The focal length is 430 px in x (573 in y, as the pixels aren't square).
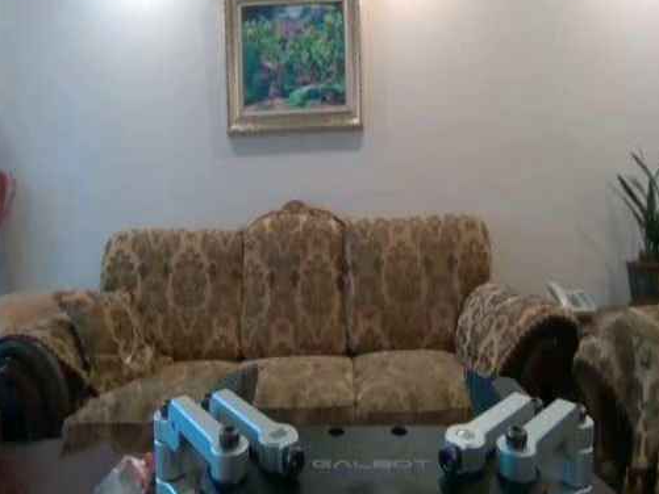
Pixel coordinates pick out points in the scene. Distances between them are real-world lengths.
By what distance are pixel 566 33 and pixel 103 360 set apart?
2.681m

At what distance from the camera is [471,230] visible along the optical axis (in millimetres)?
2132

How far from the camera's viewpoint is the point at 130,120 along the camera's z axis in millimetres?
2455

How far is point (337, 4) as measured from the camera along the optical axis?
2393 mm

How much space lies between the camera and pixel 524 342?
4.944 ft

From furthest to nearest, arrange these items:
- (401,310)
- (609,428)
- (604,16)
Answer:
(604,16) > (401,310) > (609,428)

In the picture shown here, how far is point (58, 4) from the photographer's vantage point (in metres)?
2.465

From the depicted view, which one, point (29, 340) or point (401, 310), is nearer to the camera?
point (29, 340)

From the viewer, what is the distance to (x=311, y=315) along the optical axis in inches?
83.24

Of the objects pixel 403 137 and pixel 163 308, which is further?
pixel 403 137

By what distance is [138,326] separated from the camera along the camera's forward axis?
2002 millimetres

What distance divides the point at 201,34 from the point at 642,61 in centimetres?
252.9

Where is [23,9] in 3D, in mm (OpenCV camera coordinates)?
(-1782, -1035, 2472)

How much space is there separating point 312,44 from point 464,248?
47.34 inches

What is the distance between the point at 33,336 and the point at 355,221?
143.3 cm

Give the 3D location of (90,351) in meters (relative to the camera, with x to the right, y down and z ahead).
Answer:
(-0.963, 0.315, 1.727)

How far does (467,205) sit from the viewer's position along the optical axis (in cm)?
242.4

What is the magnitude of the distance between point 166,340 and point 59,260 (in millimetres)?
889

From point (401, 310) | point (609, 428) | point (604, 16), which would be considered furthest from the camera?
point (604, 16)

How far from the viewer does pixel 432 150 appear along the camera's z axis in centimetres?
242.6

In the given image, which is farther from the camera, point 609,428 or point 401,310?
point 401,310

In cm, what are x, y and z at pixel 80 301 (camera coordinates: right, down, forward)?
(-102.4, 16.8, 176.7)

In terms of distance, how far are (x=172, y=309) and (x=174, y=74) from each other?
3.399ft
